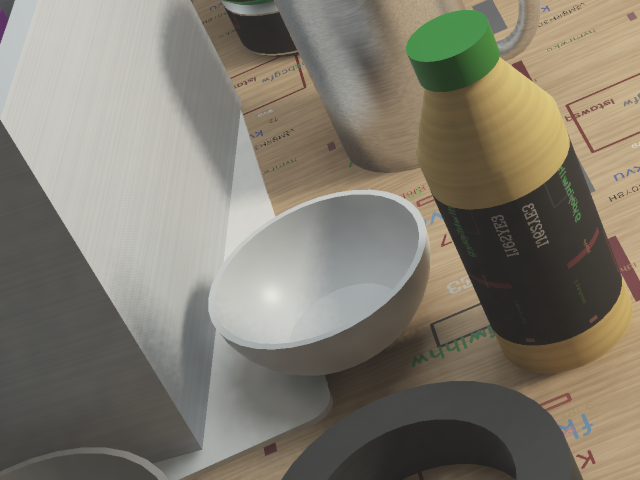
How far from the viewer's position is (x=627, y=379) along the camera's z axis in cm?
62.5

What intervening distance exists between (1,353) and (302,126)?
24.9cm

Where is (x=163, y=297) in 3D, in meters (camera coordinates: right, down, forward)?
(-0.064, 0.023, 0.693)

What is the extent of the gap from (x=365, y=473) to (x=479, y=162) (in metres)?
0.124

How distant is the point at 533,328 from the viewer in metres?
0.630

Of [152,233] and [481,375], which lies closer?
[481,375]

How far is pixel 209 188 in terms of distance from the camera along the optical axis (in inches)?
31.27

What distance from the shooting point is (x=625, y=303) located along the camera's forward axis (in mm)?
645

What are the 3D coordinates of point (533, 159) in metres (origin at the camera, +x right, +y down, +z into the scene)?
(0.074, -0.028, 0.589)

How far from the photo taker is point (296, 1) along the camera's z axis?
0.742 metres

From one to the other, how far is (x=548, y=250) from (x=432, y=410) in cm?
7.2

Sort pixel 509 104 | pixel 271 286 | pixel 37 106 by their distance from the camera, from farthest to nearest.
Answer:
pixel 271 286
pixel 37 106
pixel 509 104

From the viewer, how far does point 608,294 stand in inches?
24.89

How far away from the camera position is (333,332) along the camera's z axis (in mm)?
648

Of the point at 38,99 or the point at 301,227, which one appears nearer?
the point at 38,99

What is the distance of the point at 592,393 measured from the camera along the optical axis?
2.056 ft

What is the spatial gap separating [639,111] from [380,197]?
0.130 meters

